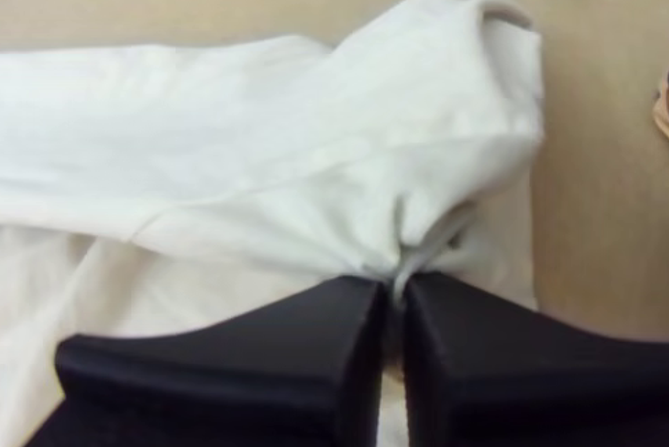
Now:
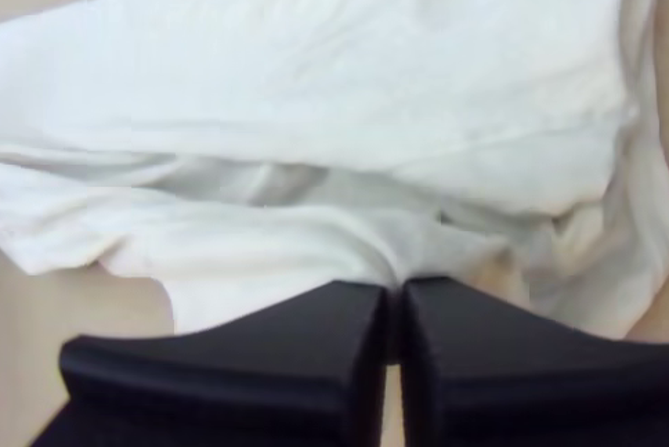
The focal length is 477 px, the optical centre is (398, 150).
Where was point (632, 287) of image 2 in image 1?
out of view
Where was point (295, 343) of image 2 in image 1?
on the gripper
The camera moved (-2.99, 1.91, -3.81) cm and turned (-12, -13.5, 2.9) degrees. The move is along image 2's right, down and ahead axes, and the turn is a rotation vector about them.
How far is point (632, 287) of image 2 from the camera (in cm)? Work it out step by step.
Match in image 1: out of view, so can't triangulate
Estimated depth ≈ 17.6 cm
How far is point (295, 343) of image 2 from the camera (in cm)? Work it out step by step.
Match in image 1: it moves with the camera, so can't triangulate
Estimated depth ≈ 5.3 cm
